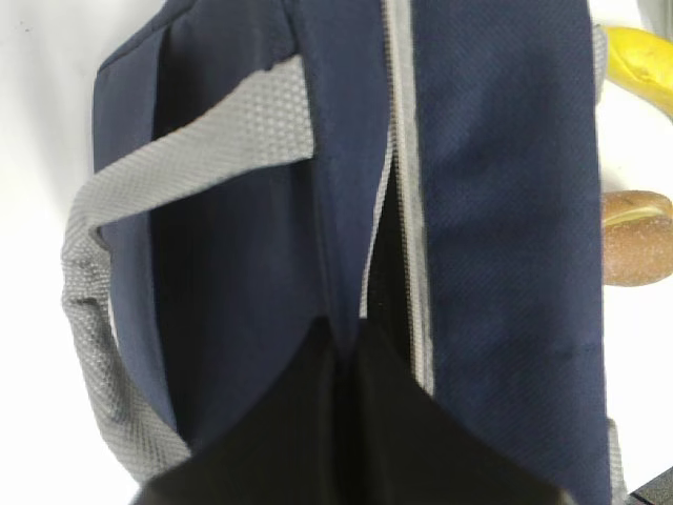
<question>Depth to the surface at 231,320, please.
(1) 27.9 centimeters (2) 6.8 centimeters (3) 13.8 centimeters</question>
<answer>(3)</answer>
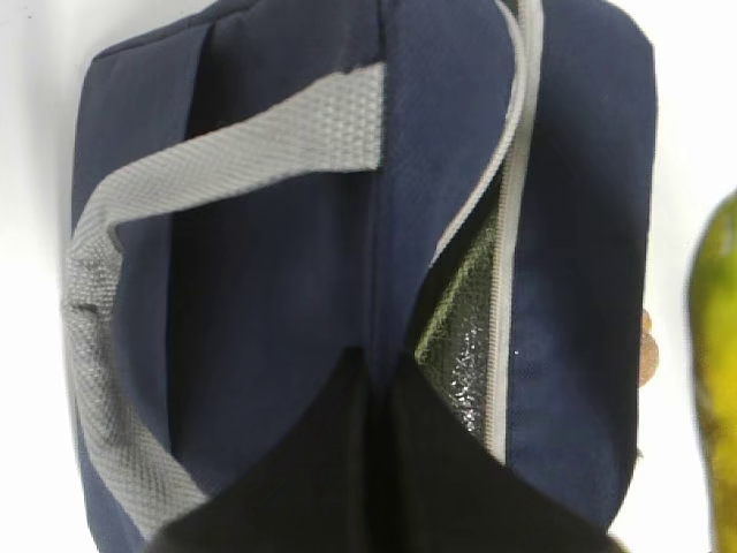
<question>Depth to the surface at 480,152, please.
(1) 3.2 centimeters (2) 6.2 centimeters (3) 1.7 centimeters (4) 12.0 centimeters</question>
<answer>(4)</answer>
